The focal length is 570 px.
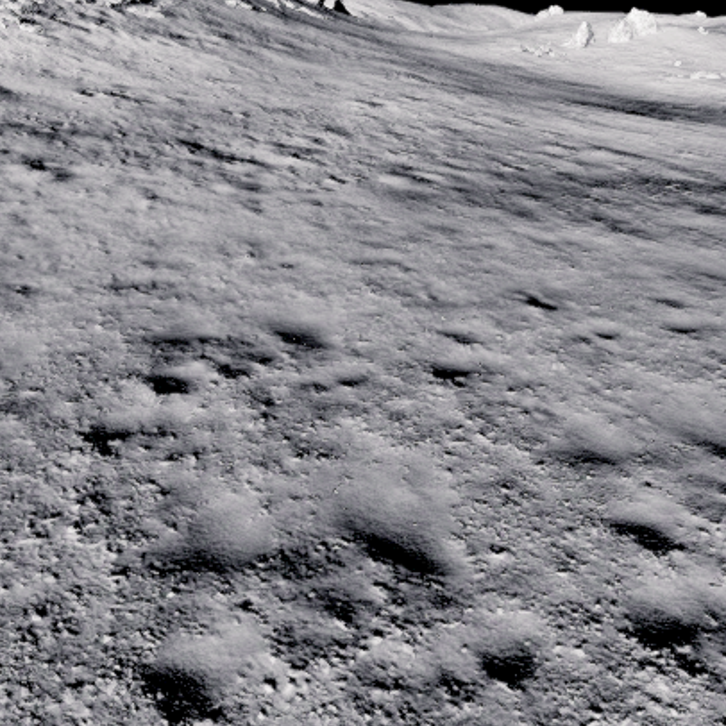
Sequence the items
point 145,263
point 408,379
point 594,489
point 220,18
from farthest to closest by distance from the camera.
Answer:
point 220,18
point 145,263
point 408,379
point 594,489

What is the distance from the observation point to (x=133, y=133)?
64.4 feet

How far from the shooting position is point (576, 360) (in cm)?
790

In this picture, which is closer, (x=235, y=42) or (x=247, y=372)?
(x=247, y=372)

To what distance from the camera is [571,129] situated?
2413 cm

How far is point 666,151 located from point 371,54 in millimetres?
26550

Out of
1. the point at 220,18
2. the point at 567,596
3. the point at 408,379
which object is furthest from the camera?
the point at 220,18

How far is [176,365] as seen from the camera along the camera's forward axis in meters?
7.90

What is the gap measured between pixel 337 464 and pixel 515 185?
12587 mm

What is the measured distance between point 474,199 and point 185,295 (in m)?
8.34

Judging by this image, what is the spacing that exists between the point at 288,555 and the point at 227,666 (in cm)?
104

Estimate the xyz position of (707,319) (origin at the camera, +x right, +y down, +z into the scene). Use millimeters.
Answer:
(5795, -732, 8967)

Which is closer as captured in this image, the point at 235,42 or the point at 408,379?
the point at 408,379

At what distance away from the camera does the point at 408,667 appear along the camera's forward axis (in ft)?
13.7

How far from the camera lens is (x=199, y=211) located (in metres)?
13.5

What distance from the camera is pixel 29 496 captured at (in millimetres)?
5874

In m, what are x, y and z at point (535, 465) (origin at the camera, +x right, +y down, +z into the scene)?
(1.90, 1.13, 6.02)

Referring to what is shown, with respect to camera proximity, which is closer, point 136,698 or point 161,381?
point 136,698

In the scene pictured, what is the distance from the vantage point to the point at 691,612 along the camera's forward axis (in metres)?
4.42

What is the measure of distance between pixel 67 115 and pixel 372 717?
2255 centimetres

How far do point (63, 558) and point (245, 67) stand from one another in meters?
31.1

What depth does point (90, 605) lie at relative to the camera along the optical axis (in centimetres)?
479

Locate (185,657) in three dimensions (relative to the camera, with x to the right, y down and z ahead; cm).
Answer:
(-128, 217, 436)
